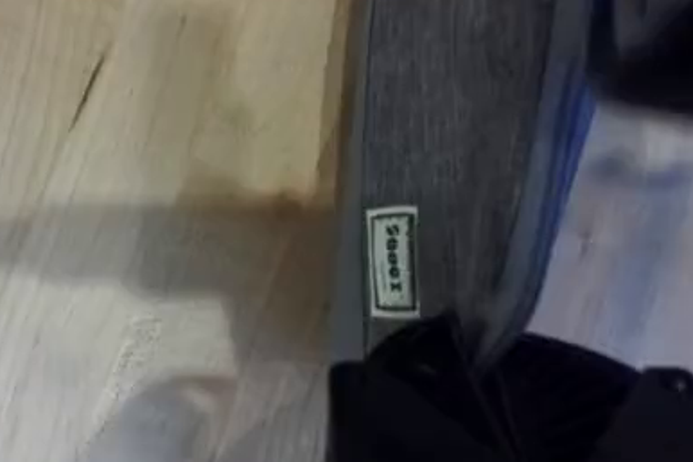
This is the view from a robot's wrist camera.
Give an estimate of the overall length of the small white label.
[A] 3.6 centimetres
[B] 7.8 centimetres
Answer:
A
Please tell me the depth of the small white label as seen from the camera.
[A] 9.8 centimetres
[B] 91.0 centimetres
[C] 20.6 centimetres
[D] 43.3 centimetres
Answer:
C
